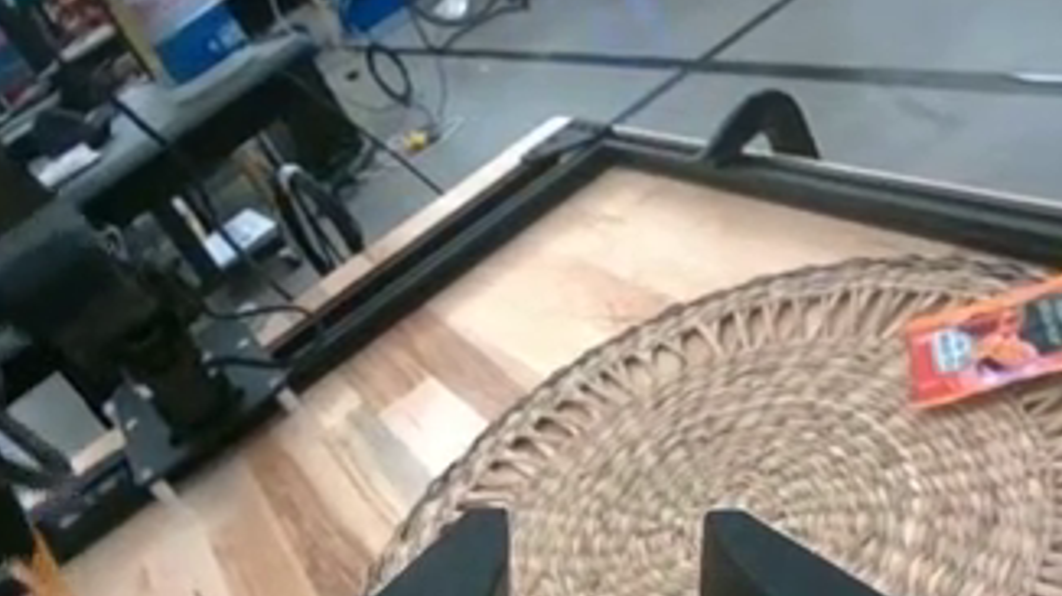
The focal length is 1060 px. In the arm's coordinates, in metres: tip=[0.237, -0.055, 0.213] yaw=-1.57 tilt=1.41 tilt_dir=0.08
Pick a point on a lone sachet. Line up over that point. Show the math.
Lone sachet: pixel (995, 333)
Going straight down, the gripper lands: below the picture
Gap right in the picture: about 0.113 m
Gap up in the picture: about 0.308 m
Picture right, in the arm's axes = (cos(yaw), sin(yaw)) = (cos(-1.57), sin(-1.57)) = (0.001, -1.000)
Picture up, in the arm's axes = (-sin(yaw), cos(yaw)) = (1.000, 0.001)
Move = gap right * picture right + gap up * picture up = 0.113 * (0.001, -1.000) + 0.308 * (1.000, 0.001) = (0.308, -0.113) m
Target = tip + move = (0.237, -0.055) + (0.308, -0.113) = (0.545, -0.168) m
Length of the move = sqrt(0.308^2 + (-0.113)^2) = 0.328 m
Lined up before the move (within 0.02 m)? 0.328 >= 0.02, so no
